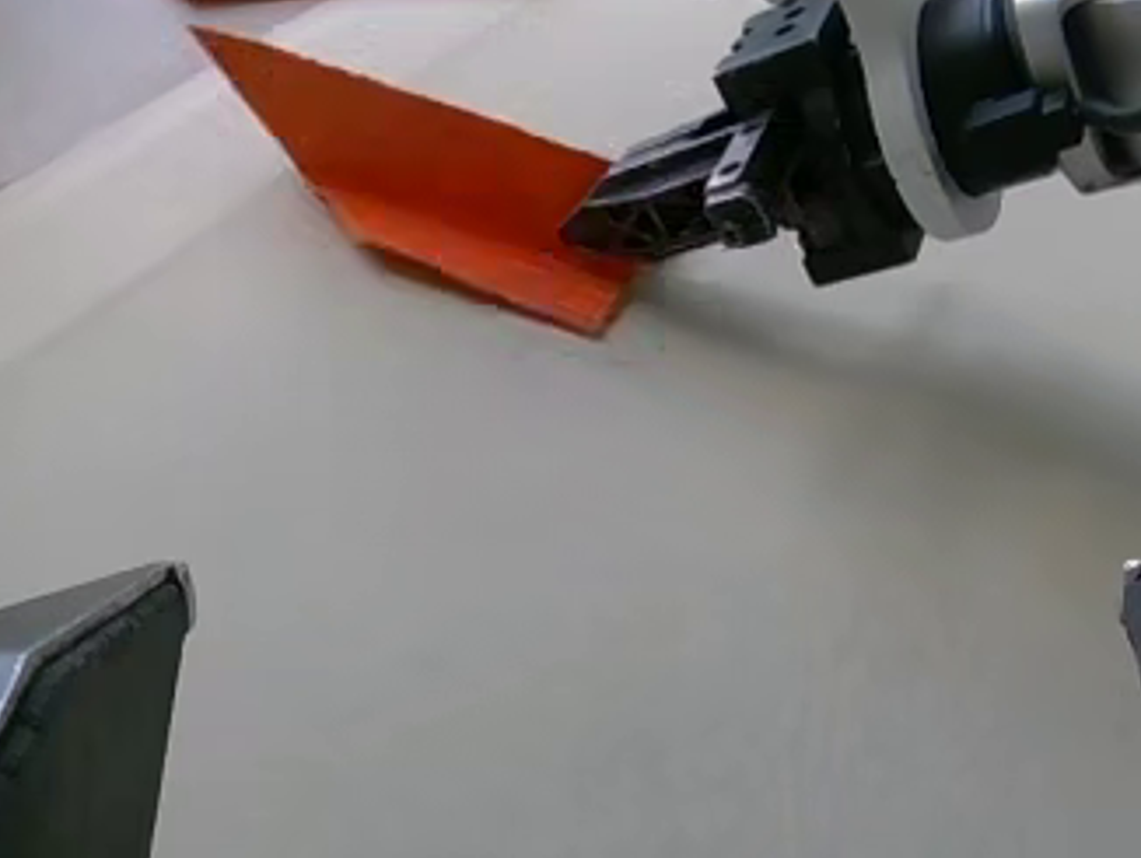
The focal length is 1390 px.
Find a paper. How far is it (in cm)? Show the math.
Pixel: (432, 176)
Edges: (382, 253), (438, 98)
Apparent size = √((438 - 382)² + (253 - 98)²) = 165 px
Real size ≈ 4.6 cm
Depth = focal length · real size / apparent size = 1390 · 4.6 / 165 = 38.8 cm
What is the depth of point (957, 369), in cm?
39.3
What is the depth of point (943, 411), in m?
0.374
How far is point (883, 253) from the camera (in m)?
0.367
